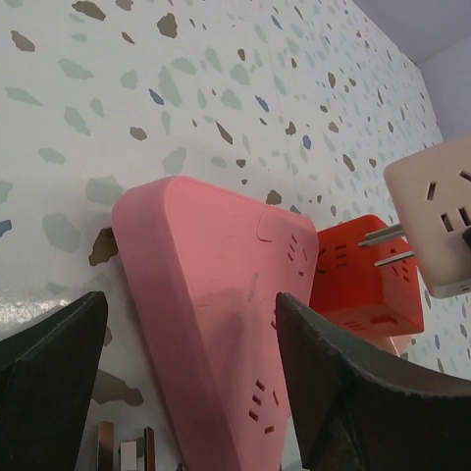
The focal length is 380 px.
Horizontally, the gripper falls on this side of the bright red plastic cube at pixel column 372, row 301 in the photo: left
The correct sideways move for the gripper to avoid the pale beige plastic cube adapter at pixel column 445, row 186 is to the left.
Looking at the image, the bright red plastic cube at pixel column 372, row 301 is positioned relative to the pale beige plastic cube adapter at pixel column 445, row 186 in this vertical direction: down.
